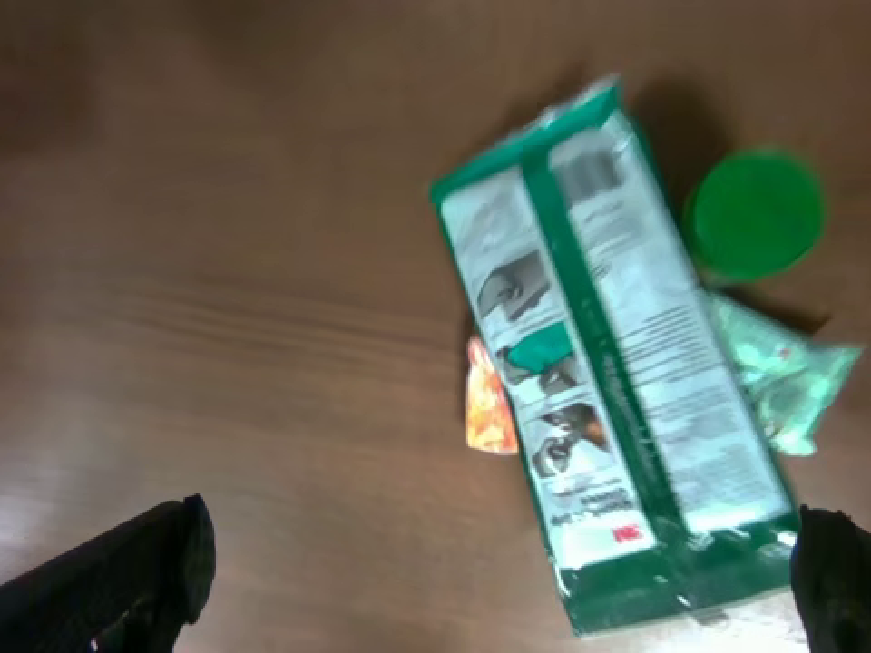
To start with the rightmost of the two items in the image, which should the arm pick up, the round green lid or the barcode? the round green lid
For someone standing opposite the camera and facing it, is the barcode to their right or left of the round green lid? right
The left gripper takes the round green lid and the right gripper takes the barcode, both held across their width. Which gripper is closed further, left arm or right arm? right arm
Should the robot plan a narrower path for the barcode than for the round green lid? yes
